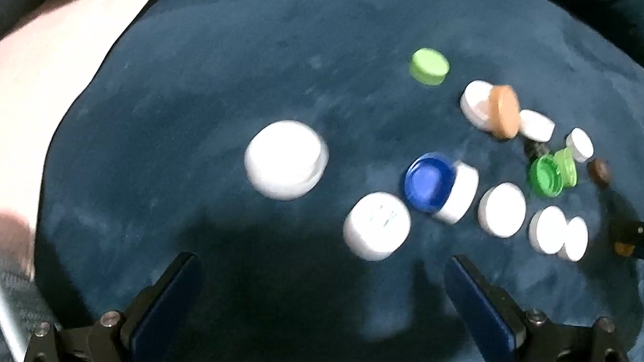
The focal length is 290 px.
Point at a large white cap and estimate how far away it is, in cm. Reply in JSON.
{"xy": [379, 224], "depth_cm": 13.7}
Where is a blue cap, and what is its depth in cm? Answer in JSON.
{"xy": [428, 179], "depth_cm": 15.6}
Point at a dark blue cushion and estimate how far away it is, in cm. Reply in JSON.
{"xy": [310, 356], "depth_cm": 12.3}
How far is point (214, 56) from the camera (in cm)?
19.6
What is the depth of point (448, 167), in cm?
14.9
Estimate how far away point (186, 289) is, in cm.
9.2
